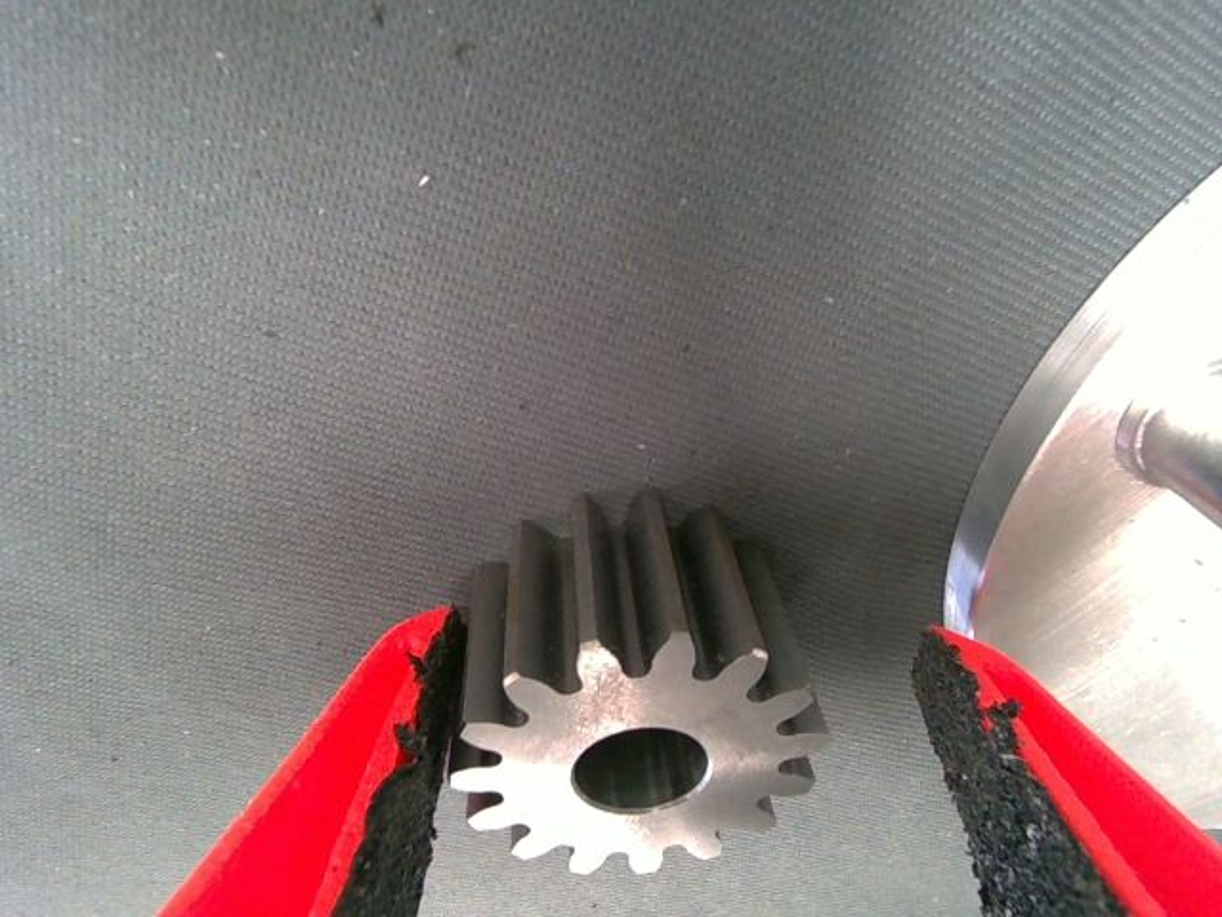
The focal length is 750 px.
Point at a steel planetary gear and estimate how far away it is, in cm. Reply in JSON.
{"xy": [638, 702], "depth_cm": 7.9}
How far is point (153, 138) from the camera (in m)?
0.066
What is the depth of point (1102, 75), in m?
0.070
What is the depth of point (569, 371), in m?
0.082
